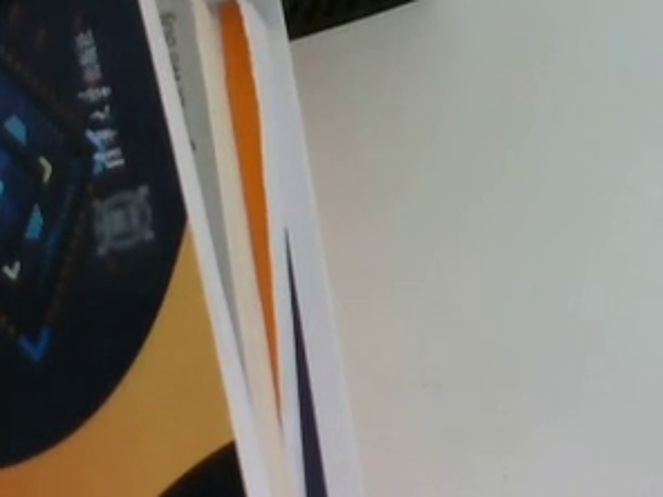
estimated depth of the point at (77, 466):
28.6 cm
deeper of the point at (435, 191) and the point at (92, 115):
the point at (435, 191)
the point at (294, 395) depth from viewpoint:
32.9 cm
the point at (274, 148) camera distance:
34.7 cm
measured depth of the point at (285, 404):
32.4 cm
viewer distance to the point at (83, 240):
30.2 cm
